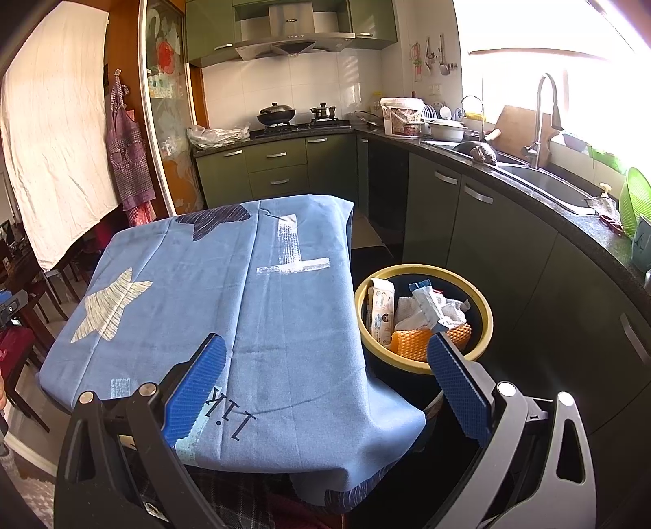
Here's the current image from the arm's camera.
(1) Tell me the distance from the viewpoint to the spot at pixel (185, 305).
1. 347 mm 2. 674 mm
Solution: 1
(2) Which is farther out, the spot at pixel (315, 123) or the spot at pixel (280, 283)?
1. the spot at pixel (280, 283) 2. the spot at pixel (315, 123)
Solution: 2
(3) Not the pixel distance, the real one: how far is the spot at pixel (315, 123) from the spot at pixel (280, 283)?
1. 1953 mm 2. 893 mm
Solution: 1
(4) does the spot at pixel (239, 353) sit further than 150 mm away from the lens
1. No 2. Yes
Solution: 2
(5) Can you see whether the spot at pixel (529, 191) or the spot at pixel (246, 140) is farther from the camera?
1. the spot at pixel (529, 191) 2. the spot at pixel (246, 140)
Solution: 2
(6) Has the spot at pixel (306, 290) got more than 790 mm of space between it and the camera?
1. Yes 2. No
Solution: 2
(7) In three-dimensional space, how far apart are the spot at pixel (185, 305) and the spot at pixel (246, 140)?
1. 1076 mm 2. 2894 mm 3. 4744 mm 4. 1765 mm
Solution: 4
